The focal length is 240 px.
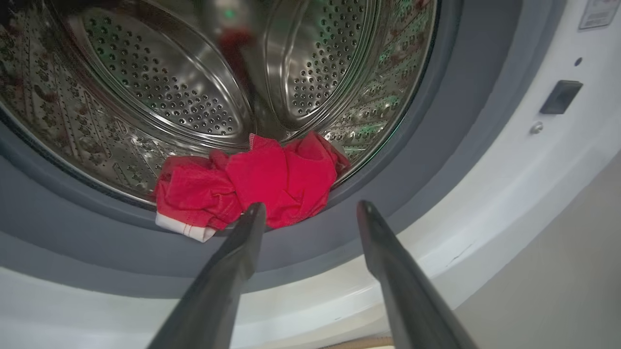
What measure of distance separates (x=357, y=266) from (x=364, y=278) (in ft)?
0.077

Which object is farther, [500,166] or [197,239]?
[197,239]

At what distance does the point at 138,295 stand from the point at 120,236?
0.058 meters

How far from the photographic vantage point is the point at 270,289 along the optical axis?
0.205 meters

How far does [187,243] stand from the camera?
0.223 metres

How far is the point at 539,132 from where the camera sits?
0.507ft

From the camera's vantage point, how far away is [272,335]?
255mm

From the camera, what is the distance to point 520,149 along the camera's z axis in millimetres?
162

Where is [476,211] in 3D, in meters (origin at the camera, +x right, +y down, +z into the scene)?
(0.135, 0.019, 0.190)

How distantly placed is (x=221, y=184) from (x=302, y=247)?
0.099 meters

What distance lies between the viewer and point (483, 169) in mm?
168

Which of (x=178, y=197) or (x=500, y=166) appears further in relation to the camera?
(x=178, y=197)

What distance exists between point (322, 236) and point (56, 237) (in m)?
0.210

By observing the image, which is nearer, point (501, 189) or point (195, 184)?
point (501, 189)

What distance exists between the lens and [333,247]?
0.635ft

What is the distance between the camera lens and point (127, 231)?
0.209 m

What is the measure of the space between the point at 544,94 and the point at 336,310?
24.9cm

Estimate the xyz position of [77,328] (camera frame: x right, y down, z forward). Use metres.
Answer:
(-0.184, 0.111, 0.173)

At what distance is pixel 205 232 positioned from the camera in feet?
0.733

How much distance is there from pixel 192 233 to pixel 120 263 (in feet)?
0.197

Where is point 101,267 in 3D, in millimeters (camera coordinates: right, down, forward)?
(-169, 64, 182)
